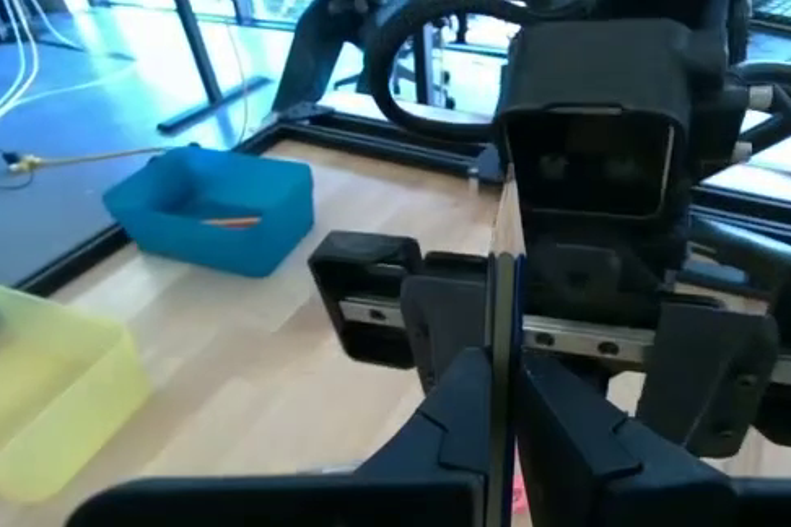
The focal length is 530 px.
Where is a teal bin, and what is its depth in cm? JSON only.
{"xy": [201, 187], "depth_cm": 63.7}
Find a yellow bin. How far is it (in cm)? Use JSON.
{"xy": [38, 374], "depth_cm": 44.5}
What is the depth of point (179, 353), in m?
0.46
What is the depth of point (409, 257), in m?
0.17
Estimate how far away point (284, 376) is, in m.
0.44
